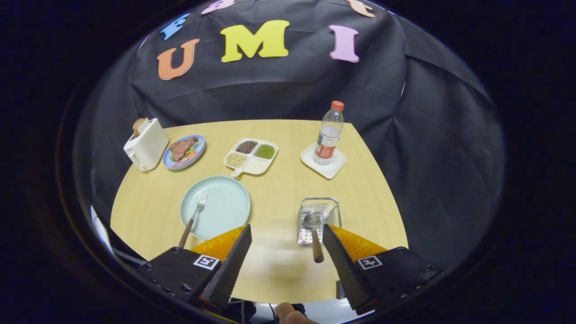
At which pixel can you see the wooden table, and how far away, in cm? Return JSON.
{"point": [278, 189], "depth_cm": 39.7}
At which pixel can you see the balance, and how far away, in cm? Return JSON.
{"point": null, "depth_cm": null}
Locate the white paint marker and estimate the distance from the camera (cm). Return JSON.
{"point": null, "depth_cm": null}
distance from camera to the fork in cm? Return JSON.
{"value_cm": 28.2}
